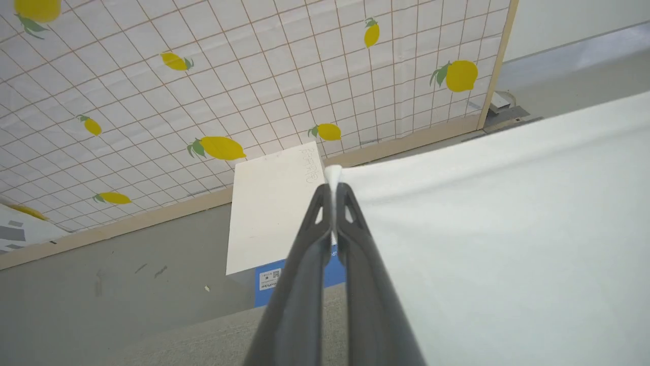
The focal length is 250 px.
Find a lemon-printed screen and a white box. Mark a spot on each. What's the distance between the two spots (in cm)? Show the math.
Lemon-printed screen: pixel (254, 76), depth ≈ 49.8 cm
White box: pixel (269, 213), depth ≈ 53.5 cm
Difference in the image plane ≈ 28.1 cm
Depth difference = 53.5 − 49.8 = 3.7 cm
Straight-line distance = √(difference in the image plane² + depth difference²) = √(28.1² + 3.7²) = 28.3 cm
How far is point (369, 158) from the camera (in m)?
0.739
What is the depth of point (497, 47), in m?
0.546
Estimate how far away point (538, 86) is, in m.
0.807
